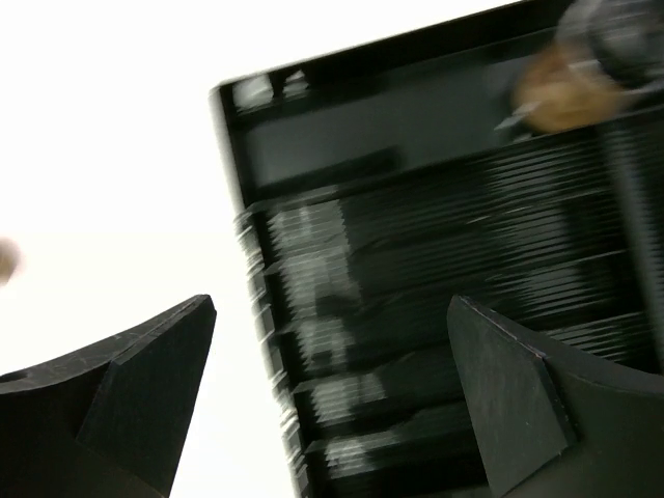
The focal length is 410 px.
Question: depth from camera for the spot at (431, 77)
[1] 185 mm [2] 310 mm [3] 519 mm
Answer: [2]

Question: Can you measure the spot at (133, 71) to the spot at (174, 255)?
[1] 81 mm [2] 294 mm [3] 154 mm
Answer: [3]

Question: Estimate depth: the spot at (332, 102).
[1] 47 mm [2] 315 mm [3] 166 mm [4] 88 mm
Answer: [2]

